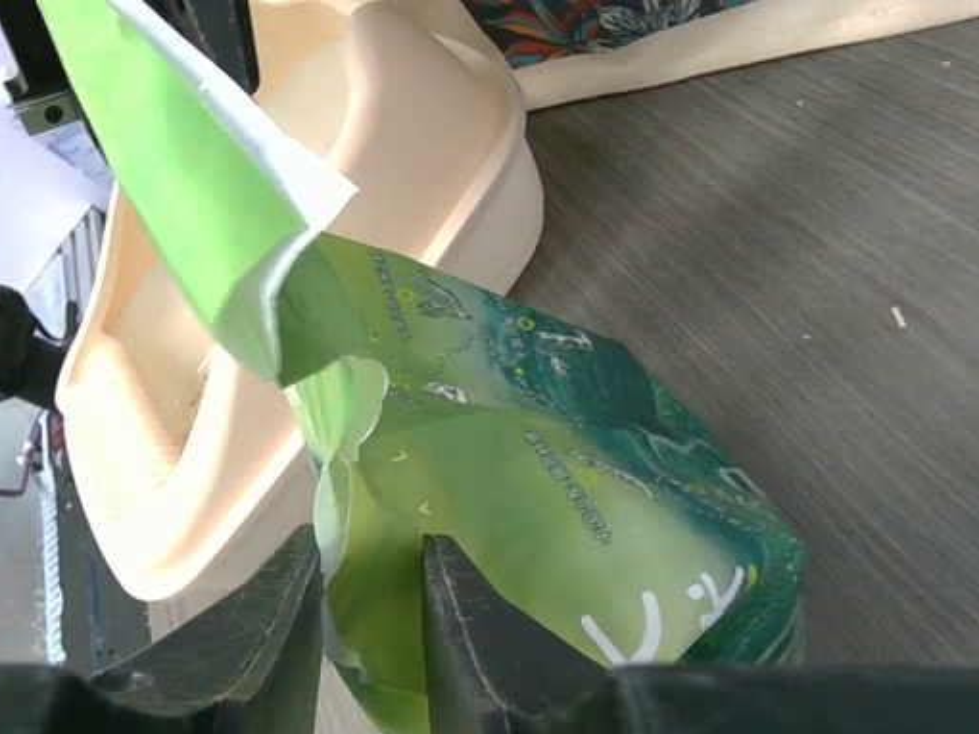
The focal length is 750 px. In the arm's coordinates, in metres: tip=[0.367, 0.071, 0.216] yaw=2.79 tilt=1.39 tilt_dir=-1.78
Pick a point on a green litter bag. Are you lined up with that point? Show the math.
Green litter bag: pixel (461, 414)
Where the gripper would land if lowered vertically: (370, 551)
Offset right in the image ≈ 0.016 m
Offset up in the image ≈ 0.031 m
Image right, in the arm's axes = (cos(yaw), sin(yaw)) = (cos(2.79), sin(2.79)) = (-0.939, 0.344)
Image up, in the arm's axes = (-sin(yaw), cos(yaw)) = (-0.344, -0.939)
Move = offset right × image right + offset up × image up = 0.016 × (-0.939, 0.344) + 0.031 × (-0.344, -0.939) = (-0.026, -0.024) m
Target = tip + move = (0.367, 0.071) + (-0.026, -0.024) = (0.341, 0.047) m
Length of the move = √((-0.026)² + (-0.024)²) = 0.035 m
Lined up (within 0.02 m)? 0.035 ≥ 0.02, so no
